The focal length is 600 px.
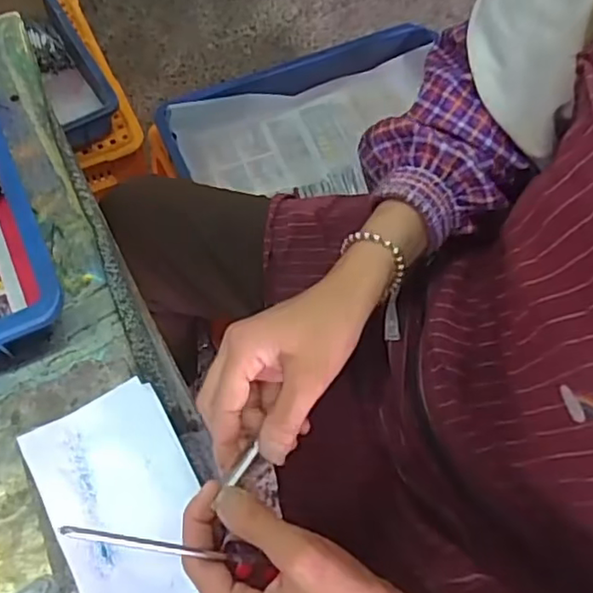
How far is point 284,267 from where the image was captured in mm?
547

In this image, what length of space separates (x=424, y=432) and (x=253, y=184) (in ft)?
1.435

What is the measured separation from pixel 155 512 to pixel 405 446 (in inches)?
8.57

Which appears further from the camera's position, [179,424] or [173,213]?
[173,213]

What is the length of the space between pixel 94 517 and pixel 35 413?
80mm

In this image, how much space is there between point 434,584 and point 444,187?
11.75 inches

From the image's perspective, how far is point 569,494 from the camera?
13.70 inches

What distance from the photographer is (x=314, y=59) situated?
32.94 inches

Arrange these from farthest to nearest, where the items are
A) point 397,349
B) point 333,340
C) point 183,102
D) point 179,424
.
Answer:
point 183,102
point 397,349
point 179,424
point 333,340

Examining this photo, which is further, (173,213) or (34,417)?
(173,213)

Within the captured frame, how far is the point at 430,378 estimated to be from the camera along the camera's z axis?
475 millimetres

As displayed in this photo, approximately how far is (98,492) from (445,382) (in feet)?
0.820

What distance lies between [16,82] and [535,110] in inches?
17.32

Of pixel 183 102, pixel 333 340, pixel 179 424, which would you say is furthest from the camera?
pixel 183 102

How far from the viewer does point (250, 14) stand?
1226 millimetres

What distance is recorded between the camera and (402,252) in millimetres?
392

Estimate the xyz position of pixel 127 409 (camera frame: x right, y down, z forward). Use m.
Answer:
(-0.118, 0.076, 0.404)

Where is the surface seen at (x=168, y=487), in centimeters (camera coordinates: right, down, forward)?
(-8.7, 12.2, 39.3)

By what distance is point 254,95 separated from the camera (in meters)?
0.821

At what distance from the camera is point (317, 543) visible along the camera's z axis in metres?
0.316

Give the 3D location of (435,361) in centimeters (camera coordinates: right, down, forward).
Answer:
(9.0, 4.2, 46.6)

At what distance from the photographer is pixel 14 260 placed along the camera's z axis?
464 mm
